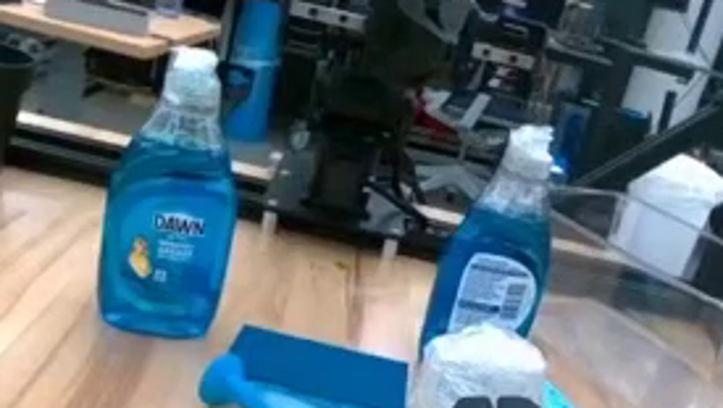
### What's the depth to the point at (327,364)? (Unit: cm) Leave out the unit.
49.9

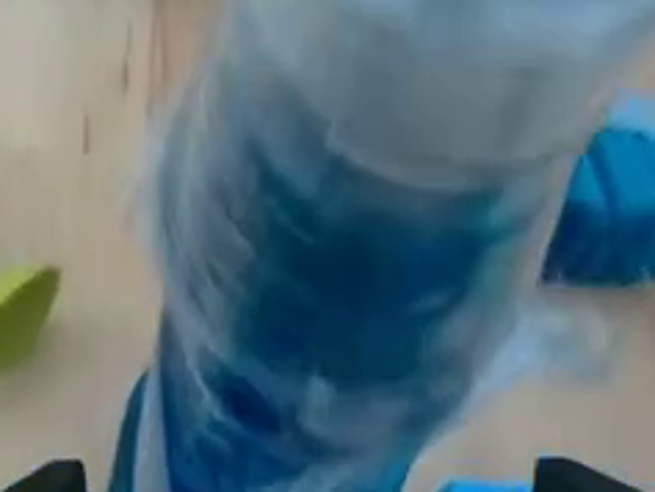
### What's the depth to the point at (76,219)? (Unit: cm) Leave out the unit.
21.9

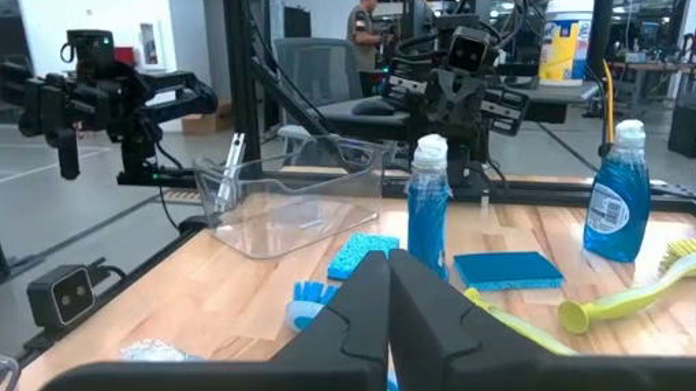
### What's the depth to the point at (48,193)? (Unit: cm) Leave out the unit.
351.3

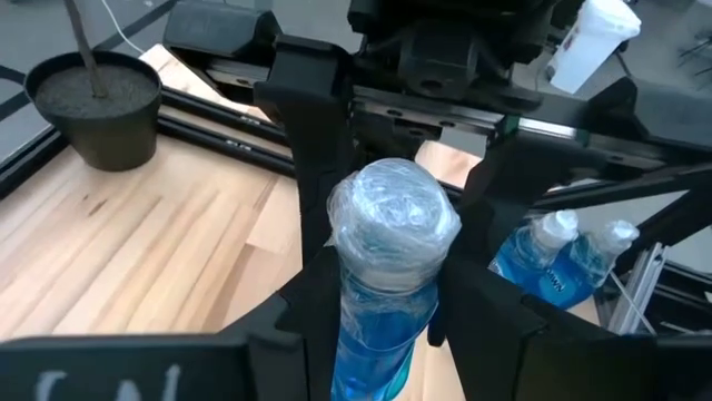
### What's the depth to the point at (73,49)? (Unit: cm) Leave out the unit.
178.1

